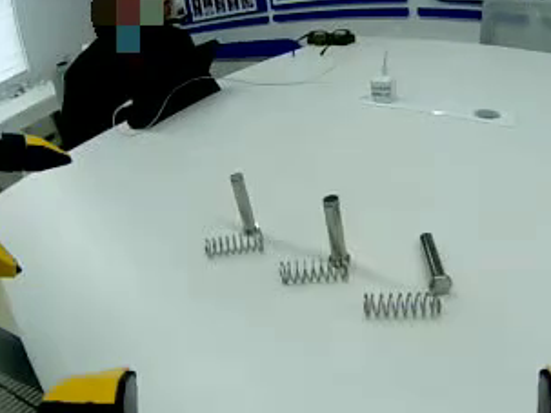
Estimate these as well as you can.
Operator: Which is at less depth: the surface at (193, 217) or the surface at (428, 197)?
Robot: The surface at (428, 197).
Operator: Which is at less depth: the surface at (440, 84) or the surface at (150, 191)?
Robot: The surface at (150, 191).
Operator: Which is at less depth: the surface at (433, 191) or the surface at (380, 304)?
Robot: The surface at (380, 304).
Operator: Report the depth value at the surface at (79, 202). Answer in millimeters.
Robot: ~496mm.
